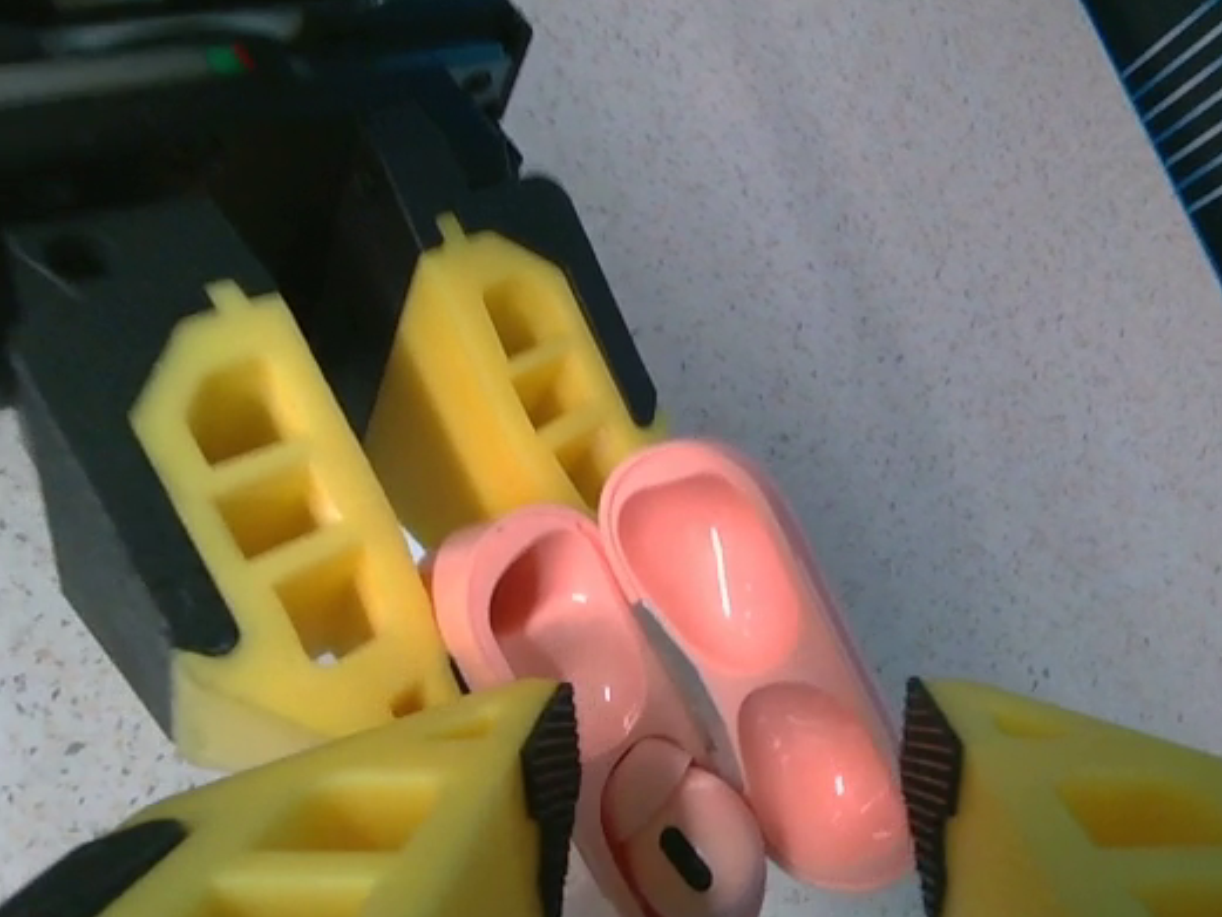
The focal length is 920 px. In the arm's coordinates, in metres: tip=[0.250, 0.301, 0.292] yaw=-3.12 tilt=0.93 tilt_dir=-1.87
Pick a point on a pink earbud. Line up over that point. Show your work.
Pink earbud: at (693, 859)
Going straight down, the gripper lands at: (681, 730)
Offset right in the image ≈ 0.003 m
Offset up in the image ≈ -0.014 m
Image right, in the arm's axes = (cos(yaw), sin(yaw)) = (cos(-3.12), sin(-3.12)) = (-1.000, -0.022)
Image up, in the arm's axes = (-sin(yaw), cos(yaw)) = (0.022, -1.000)
Move = offset right * image right + offset up * image up = 0.003 * (-1.000, -0.022) + (-0.014) * (0.022, -1.000) = (-0.003, 0.014) m
Target = tip + move = (0.250, 0.301) + (-0.003, 0.014) = (0.247, 0.315) m
Distance to move = sqrt((-0.003)^2 + 0.014^2) = 0.014 m
Lined up before moving (within 0.02 m)? 0.014 < 0.02, so yes
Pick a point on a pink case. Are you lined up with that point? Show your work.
Pink case: at (693, 538)
Going straight down, the gripper lands at: (681, 730)
Offset right in the image ≈ -0.002 m
Offset up in the image ≈ 0.021 m
Image right, in the arm's axes = (cos(yaw), sin(yaw)) = (cos(-3.12), sin(-3.12)) = (-1.000, -0.022)
Image up, in the arm's axes = (-sin(yaw), cos(yaw)) = (0.022, -1.000)
Move = offset right * image right + offset up * image up = -0.002 * (-1.000, -0.022) + 0.021 * (0.022, -1.000) = (0.002, -0.021) m
Target = tip + move = (0.250, 0.301) + (0.002, -0.021) = (0.252, 0.280) m
Distance to move = sqrt(0.002^2 + (-0.021)^2) = 0.021 m
Lined up (within 0.02 m)? 0.021 >= 0.02, so no
